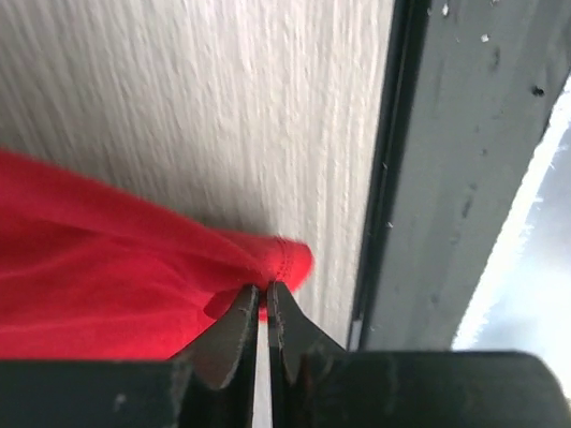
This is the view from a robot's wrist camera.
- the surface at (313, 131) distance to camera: 0.199 metres
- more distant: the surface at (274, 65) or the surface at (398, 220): the surface at (398, 220)
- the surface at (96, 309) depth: 0.190 metres
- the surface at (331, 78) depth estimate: 0.186 metres
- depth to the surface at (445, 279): 0.327 metres
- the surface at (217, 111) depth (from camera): 0.173 metres
